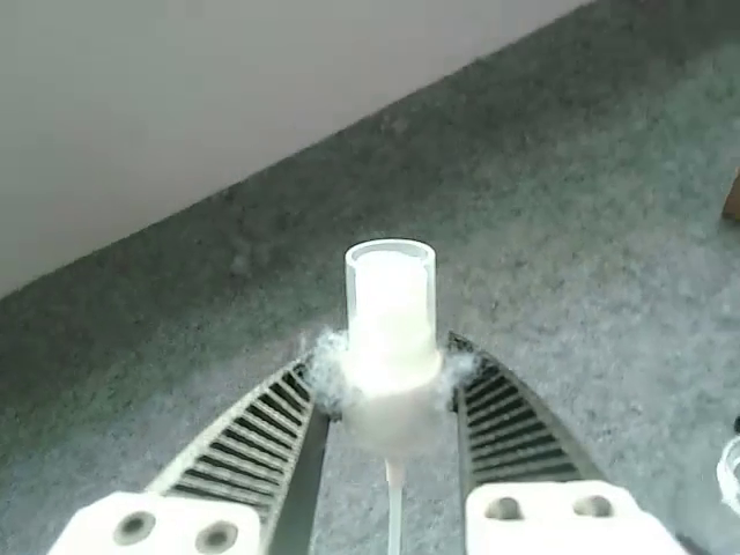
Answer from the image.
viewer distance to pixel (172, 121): 0.397 m
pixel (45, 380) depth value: 0.408 m
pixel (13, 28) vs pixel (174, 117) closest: pixel (13, 28)
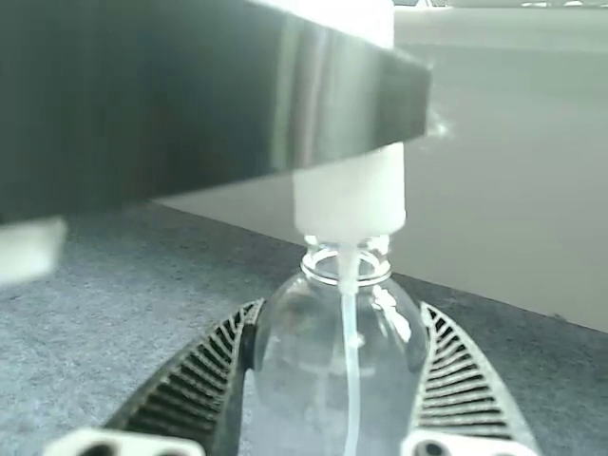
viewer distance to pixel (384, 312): 0.106 m
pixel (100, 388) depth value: 0.298 m
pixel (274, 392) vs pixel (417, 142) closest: pixel (274, 392)
